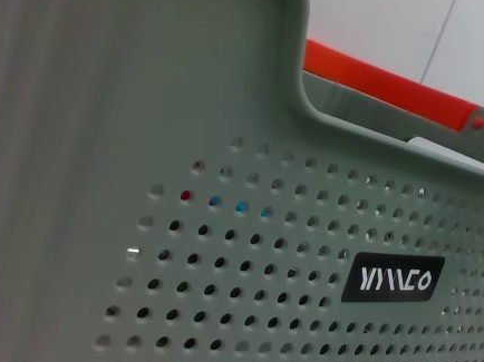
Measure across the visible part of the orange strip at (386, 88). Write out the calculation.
True size ≈ 2.1 cm
Endpoints: (382, 99), (392, 74)
Size in pixels = √((392 − 382)² + (99 − 74)²) = 27 px
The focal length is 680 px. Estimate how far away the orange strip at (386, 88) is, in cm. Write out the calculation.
Distance = focal length × true size / size in pixels = 680 × 2.1 / 27 = 52.9 cm
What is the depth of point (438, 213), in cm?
28.5
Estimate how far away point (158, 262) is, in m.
0.213
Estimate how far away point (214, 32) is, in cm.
19.3
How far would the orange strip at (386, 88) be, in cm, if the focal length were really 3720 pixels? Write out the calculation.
Distance = focal length × true size / size in pixels = 3720 × 2.1 / 27 = 289.3 cm
